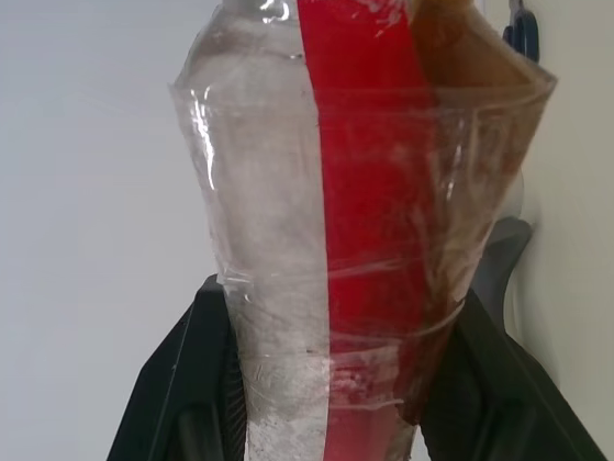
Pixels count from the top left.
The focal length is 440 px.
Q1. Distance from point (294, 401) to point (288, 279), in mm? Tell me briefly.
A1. I get 24 mm.

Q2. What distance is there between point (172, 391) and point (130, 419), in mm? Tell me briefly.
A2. Close to 7 mm.

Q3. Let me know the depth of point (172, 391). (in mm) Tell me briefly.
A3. Approximately 59 mm.

